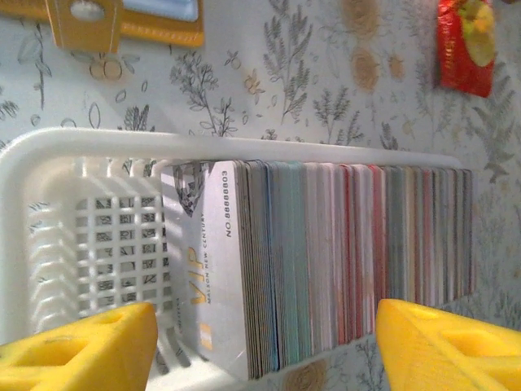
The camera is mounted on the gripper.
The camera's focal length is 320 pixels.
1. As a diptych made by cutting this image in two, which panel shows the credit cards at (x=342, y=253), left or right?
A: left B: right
B
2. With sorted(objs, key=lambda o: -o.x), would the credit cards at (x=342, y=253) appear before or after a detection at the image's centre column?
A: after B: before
B
